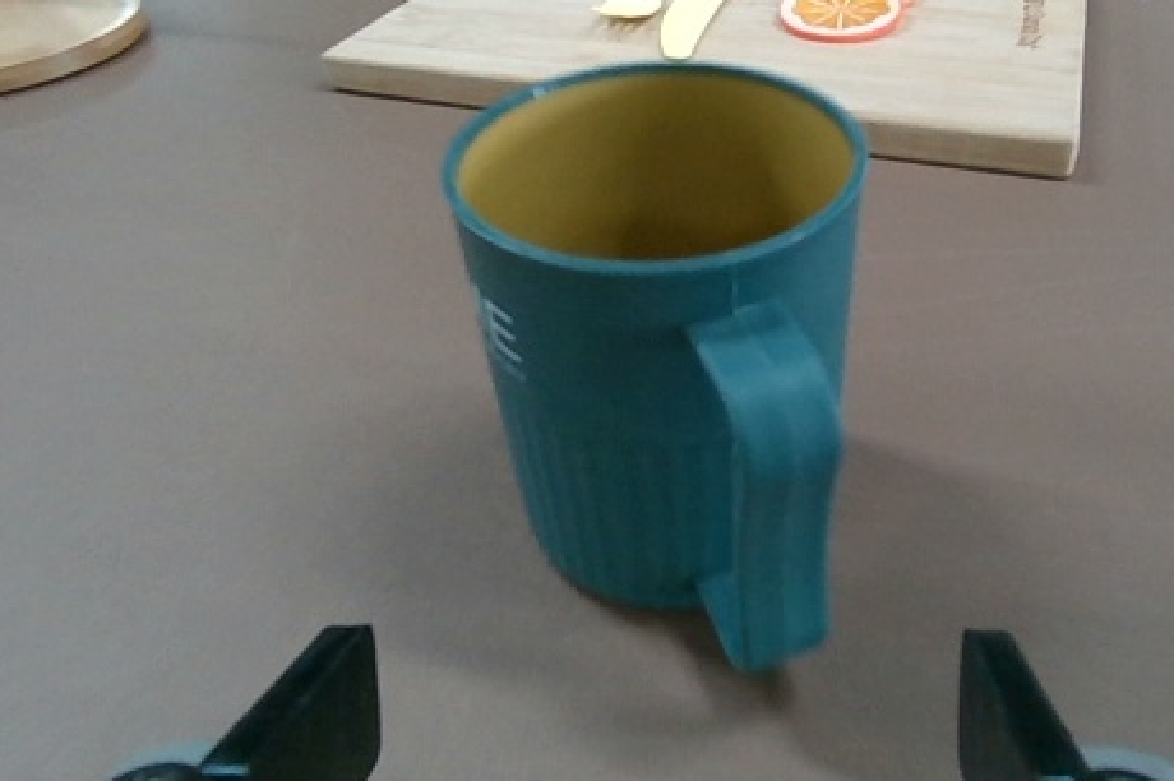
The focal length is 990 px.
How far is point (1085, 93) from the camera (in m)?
0.432
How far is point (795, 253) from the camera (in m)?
0.168
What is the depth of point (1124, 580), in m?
0.222
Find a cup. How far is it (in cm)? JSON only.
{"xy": [659, 330], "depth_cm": 16.7}
